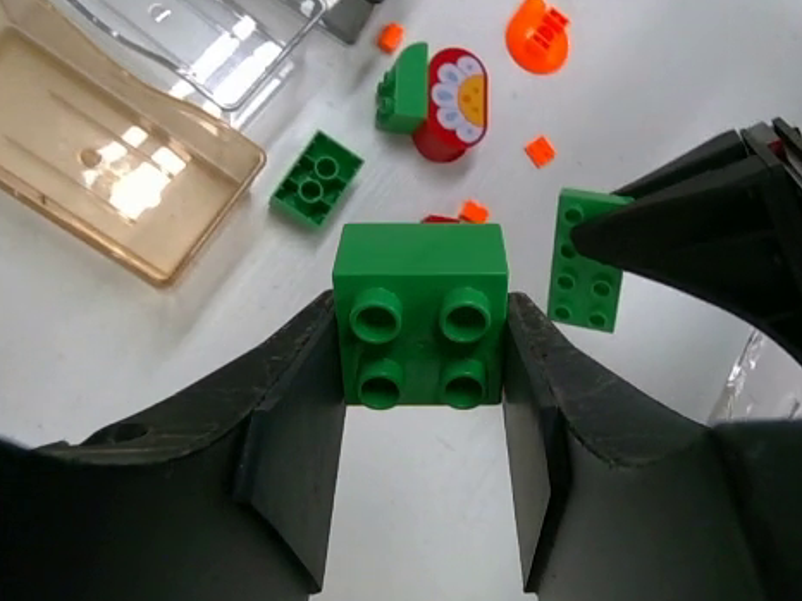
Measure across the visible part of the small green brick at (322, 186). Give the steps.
Actual size ≈ 3.2 cm
Opposite edges: (292, 165), (340, 199)
Size in the image = √((340 − 292)² + (199 − 165)²) = 59 px
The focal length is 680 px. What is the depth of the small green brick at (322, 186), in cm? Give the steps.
Distance = focal length × actual size / size in the image = 680 × 3.2 / 59 = 36.9 cm
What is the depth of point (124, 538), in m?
0.053
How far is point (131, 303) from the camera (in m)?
0.349
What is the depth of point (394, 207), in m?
0.406
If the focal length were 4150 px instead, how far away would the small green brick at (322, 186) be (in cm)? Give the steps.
Distance = focal length × actual size / size in the image = 4150 × 3.2 / 59 = 225.1 cm
